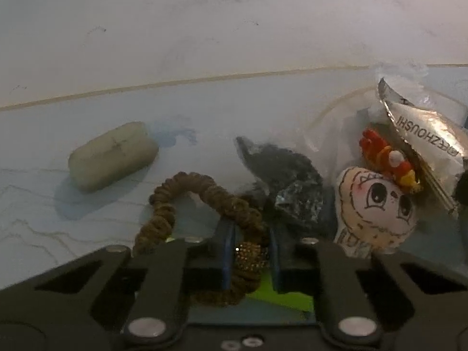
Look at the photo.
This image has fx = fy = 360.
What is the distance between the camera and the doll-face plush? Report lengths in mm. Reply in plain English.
171 millimetres, roughly.
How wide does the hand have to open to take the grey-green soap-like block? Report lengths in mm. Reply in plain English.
Something like 27 millimetres.
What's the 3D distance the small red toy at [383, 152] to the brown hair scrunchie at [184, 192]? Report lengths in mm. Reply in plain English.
Somewhere around 109 millimetres.
